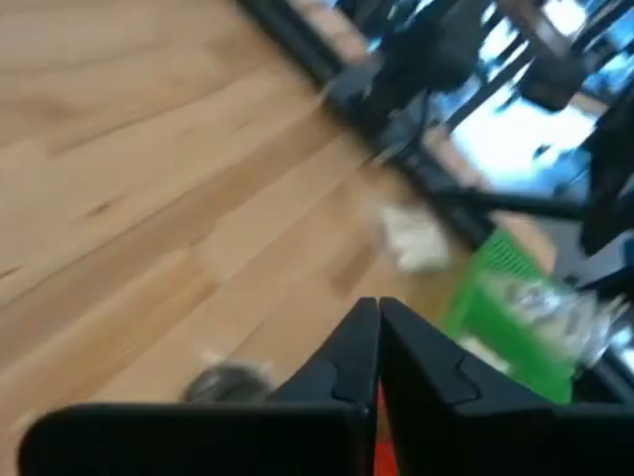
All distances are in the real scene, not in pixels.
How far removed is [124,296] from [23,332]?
6.1cm

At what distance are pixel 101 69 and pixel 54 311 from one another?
22.9 centimetres

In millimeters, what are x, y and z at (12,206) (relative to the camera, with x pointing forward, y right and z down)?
(302, -206, -21)

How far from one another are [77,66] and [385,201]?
1.096 feet

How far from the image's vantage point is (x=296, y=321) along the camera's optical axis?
37.0cm

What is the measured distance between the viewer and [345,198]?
47.9 centimetres

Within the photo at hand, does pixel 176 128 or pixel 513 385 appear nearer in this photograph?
pixel 513 385

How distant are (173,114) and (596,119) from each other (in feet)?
1.147

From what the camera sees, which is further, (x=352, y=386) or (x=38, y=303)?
(x=38, y=303)

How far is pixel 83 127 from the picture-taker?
0.359m

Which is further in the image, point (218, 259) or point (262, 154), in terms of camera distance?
point (262, 154)

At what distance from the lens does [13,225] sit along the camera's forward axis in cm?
29.6

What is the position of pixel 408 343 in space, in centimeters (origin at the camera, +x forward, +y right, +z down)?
(7.7, 1.7, 1.9)

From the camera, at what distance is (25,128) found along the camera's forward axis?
33.3 centimetres

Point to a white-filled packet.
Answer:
(415, 238)

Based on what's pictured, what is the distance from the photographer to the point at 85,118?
36.4 cm

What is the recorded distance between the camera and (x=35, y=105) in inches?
13.65

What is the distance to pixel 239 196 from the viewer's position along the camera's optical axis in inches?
15.95
